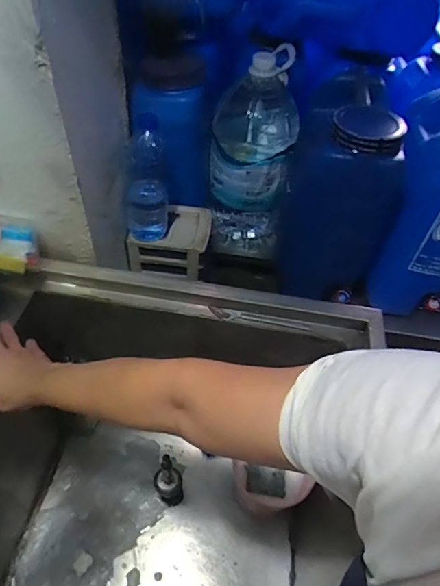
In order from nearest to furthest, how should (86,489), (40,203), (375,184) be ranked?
(40,203) → (375,184) → (86,489)

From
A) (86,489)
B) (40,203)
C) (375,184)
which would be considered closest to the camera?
(40,203)

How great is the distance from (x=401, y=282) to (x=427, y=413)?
2.391 ft

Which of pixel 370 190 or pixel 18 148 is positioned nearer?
pixel 18 148

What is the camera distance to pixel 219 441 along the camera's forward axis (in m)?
0.344

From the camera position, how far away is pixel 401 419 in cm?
22.9

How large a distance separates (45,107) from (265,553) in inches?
32.64

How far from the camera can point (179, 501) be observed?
2.708 ft

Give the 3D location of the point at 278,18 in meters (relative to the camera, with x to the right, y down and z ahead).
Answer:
(0.117, -0.550, 0.837)

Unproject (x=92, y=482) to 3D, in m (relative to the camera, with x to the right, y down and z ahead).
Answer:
(-0.252, 0.376, 0.830)

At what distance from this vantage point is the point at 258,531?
815 millimetres

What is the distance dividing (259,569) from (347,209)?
2.345ft

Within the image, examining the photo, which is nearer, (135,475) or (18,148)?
(18,148)

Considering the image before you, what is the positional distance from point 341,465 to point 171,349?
735 mm

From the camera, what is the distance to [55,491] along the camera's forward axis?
829 mm

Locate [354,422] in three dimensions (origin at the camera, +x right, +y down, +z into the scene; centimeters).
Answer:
(8.0, 7.7, 24.9)

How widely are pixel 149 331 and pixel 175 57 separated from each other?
0.565 metres

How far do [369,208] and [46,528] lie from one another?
0.871 m

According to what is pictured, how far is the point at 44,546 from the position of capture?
771 millimetres

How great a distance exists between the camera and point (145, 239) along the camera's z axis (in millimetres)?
861

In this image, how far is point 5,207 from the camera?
646 millimetres

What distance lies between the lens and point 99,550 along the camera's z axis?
0.775 m

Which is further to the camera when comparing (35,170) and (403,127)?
(403,127)
